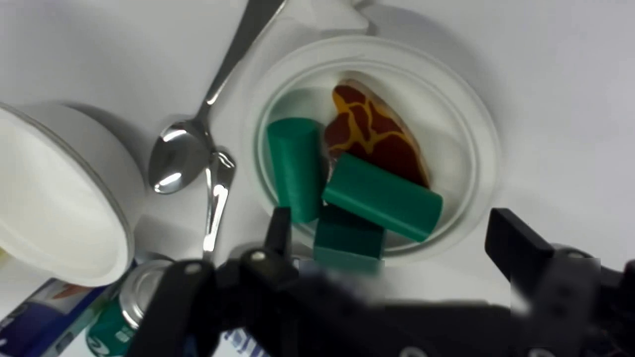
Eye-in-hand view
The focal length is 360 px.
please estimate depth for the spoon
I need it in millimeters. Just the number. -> 250
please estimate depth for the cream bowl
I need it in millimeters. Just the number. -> 260
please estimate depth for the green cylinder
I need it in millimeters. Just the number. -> 213
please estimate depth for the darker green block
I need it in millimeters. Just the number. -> 223
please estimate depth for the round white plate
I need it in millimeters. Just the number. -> 201
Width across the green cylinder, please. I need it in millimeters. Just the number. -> 32
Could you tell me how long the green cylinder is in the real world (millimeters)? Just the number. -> 66
